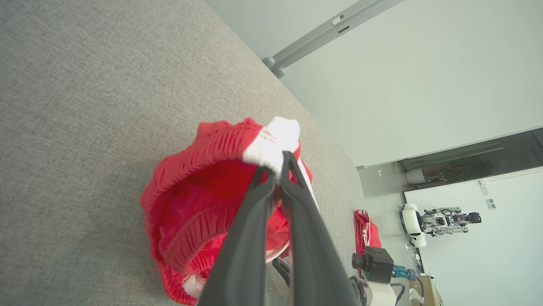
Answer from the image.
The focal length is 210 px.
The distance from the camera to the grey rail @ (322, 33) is 653 mm.
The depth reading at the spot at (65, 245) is 130 mm.
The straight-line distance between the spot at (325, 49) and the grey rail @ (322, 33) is 60 mm.
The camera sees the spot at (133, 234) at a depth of 162 mm.
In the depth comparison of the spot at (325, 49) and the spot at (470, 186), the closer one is the spot at (325, 49).
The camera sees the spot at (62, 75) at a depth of 150 mm.
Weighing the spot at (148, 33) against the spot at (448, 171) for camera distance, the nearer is the spot at (148, 33).
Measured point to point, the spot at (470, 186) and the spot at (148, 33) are 4634 mm apart.
